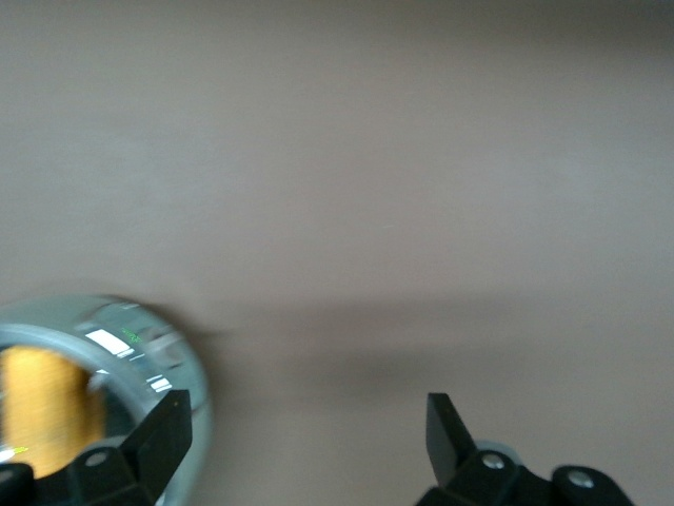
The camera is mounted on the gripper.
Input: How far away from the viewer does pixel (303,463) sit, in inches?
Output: It's roughly 17.5 in from the lens.
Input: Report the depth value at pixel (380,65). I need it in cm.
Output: Looks like 43.7 cm.
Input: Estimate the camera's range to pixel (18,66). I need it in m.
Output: The depth is 0.387 m.
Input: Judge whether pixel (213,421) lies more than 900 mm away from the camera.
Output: no
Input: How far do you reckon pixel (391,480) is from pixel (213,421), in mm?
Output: It's about 211 mm.
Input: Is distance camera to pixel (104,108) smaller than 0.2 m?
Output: no
